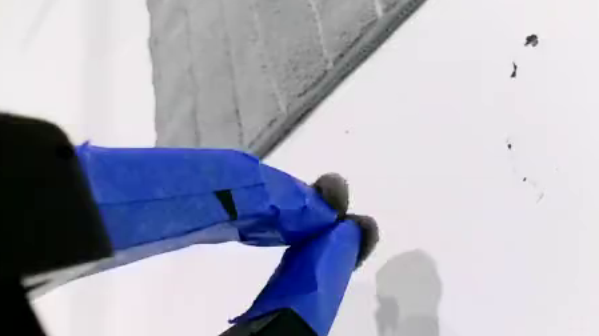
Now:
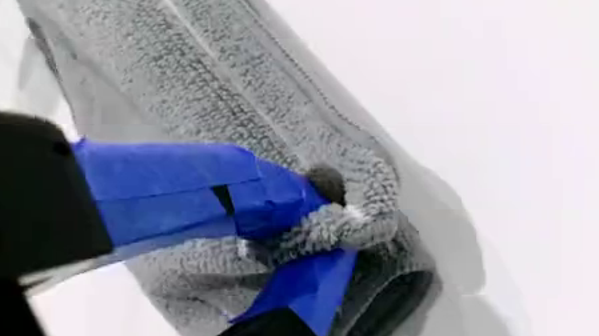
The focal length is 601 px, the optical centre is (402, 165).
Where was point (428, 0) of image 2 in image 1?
out of view
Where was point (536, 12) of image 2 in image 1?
out of view
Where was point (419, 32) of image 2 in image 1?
out of view
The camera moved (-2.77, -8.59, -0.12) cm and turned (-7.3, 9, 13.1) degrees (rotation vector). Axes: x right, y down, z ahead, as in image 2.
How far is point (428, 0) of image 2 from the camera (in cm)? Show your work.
Same point in image 1: out of view, so can't triangulate
Depth by eye ≈ 12.8 cm
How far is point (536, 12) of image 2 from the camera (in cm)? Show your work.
Same point in image 1: out of view, so can't triangulate
Depth by eye ≈ 11.6 cm
